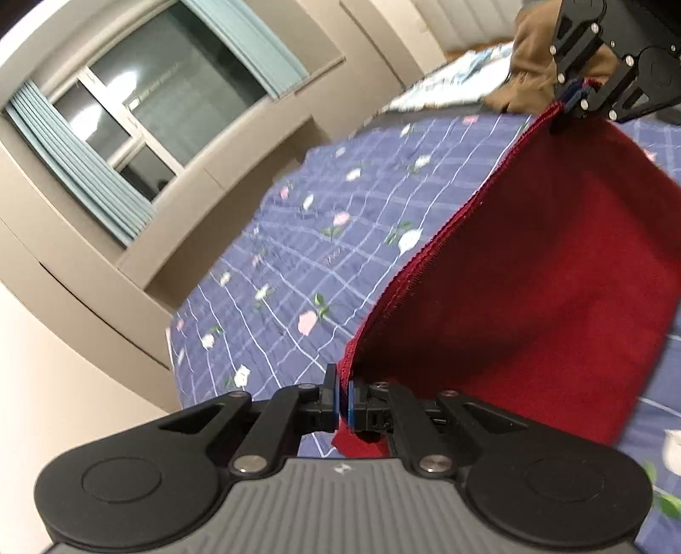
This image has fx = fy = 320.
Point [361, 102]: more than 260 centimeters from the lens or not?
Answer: nope
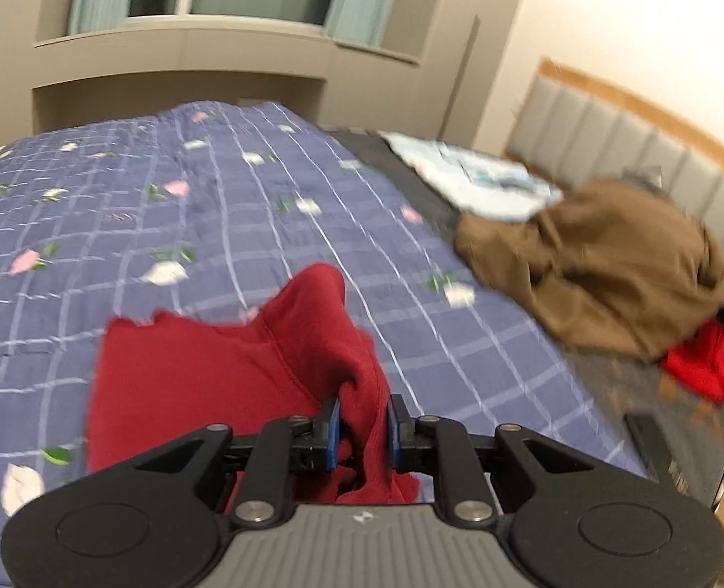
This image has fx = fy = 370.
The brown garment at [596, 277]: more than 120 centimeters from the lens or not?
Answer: nope
